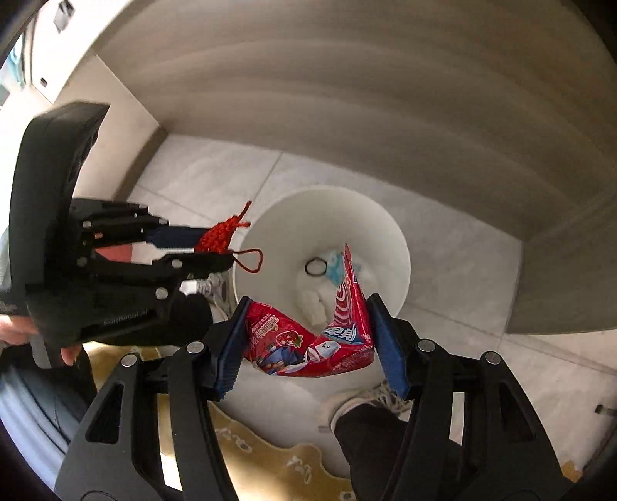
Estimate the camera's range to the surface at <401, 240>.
Its depth is about 29.6 centimeters.

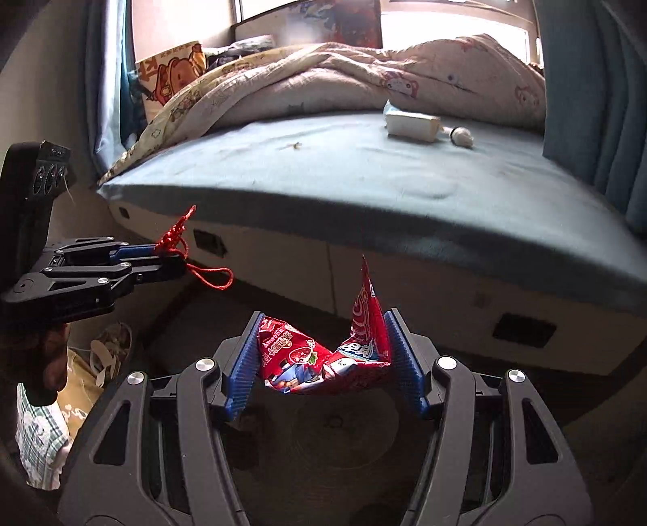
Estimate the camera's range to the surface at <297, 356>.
Its depth is about 10.1 centimeters.

